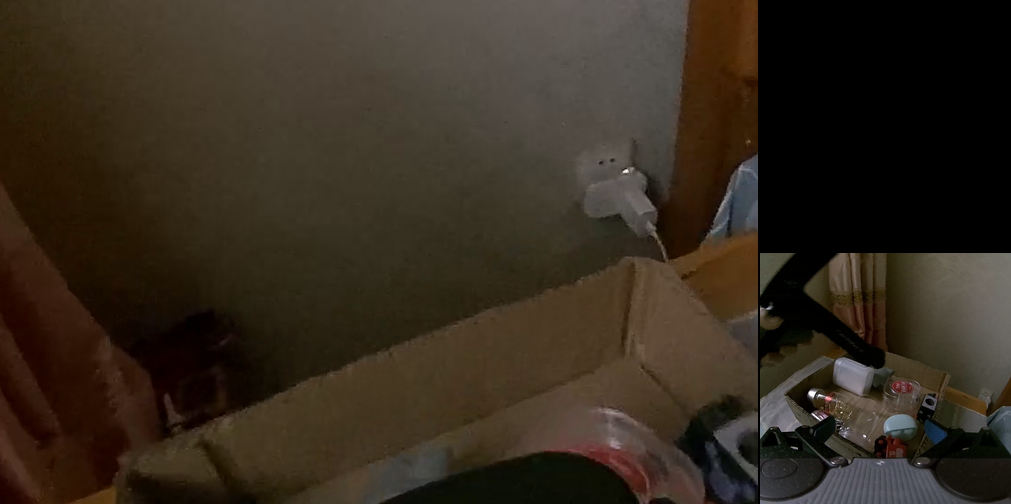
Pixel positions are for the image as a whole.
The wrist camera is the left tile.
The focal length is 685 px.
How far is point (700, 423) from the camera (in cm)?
25.0
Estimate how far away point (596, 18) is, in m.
0.713
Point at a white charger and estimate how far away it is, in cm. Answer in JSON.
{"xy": [615, 186], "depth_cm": 86.8}
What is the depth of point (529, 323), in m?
0.299
